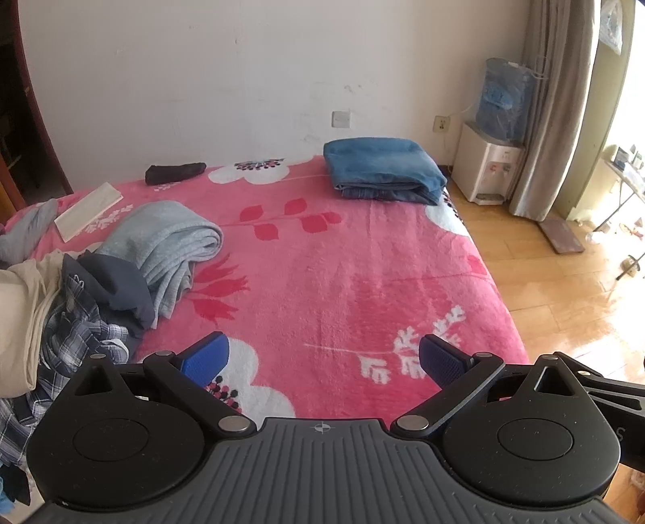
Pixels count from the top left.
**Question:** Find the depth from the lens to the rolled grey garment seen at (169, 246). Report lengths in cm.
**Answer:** 41.0 centimeters.

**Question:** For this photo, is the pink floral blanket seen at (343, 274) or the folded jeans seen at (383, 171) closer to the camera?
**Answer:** The pink floral blanket.

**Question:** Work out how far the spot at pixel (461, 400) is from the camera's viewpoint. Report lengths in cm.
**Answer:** 6.9 centimeters.

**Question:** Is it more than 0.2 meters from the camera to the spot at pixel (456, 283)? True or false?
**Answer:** True.

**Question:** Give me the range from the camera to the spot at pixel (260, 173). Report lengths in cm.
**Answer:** 65.0 centimeters.

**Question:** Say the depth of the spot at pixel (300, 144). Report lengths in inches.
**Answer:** 54.2 inches.

